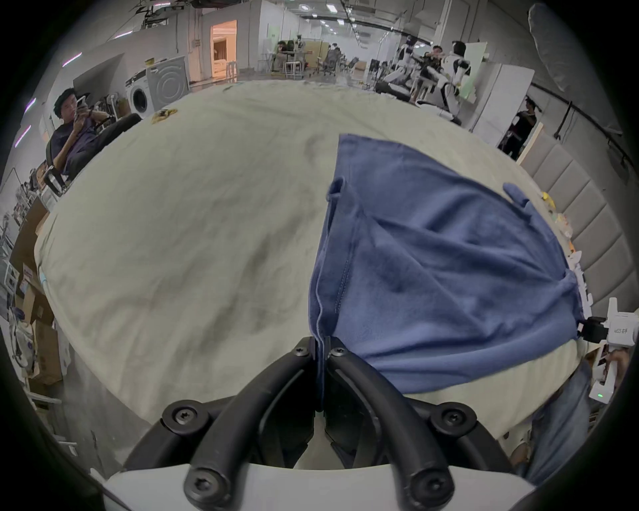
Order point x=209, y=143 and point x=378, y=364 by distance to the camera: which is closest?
Point x=378, y=364, I think.
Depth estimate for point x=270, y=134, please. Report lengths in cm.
Somewhere near 24.8 cm.
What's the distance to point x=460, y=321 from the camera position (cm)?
Approximately 12.7 cm.
